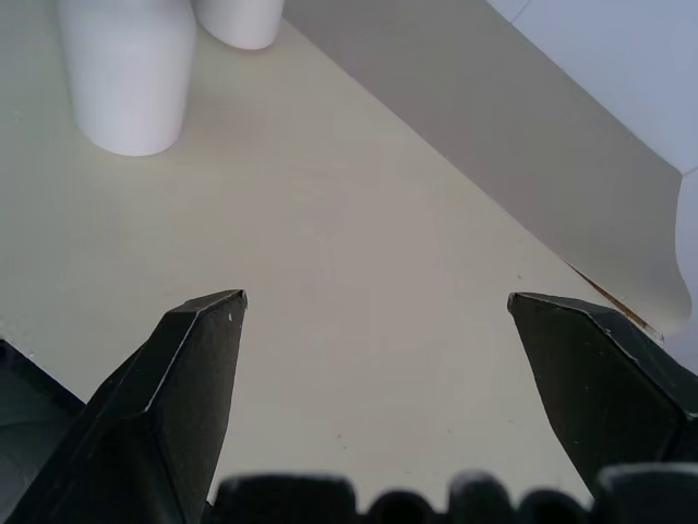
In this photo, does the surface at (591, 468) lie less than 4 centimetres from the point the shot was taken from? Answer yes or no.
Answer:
no
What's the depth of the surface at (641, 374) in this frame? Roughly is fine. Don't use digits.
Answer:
six centimetres
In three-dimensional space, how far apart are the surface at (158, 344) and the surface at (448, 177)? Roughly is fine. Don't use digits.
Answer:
forty-five centimetres
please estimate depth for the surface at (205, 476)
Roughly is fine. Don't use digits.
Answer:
seven centimetres
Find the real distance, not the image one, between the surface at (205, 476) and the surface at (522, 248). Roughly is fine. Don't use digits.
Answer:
forty-seven centimetres
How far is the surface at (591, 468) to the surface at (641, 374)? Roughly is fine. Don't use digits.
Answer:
two centimetres
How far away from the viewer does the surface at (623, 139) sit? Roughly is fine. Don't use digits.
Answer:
seventy-one centimetres
